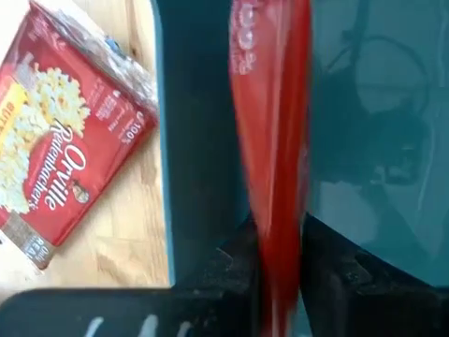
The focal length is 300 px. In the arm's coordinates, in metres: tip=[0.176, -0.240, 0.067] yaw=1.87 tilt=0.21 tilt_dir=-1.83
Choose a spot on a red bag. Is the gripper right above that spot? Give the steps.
Red bag: at (272, 149)
Going straight down, the gripper lands at: (279, 224)
Error right in the picture: about 0.002 m
Error up in the picture: about 0.033 m
Picture right, in the arm's axes = (cos(yaw), sin(yaw)) = (cos(1.87), sin(1.87)) = (-0.295, 0.956)
Picture up, in the arm's axes = (-sin(yaw), cos(yaw)) = (-0.956, -0.295)
Move = error right * picture right + error up * picture up = 0.002 * (-0.295, 0.956) + 0.033 * (-0.956, -0.295) = (-0.032, -0.008) m
New position = tip + move = (0.176, -0.240) + (-0.032, -0.008) = (0.144, -0.248) m
Length of the move = sqrt((-0.032)^2 + (-0.008)^2) = 0.033 m
Lined up (within 0.02 m)? 0.033 >= 0.02, so no
